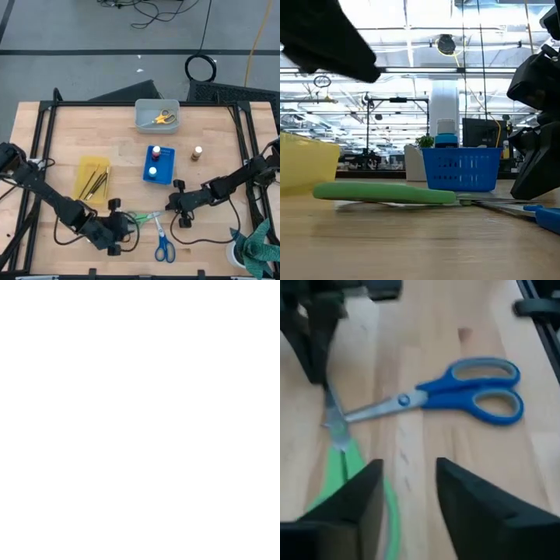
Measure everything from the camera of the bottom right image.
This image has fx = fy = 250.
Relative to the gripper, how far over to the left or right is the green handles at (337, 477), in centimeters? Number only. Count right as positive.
-4.8
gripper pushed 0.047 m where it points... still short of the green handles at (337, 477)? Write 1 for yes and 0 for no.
1
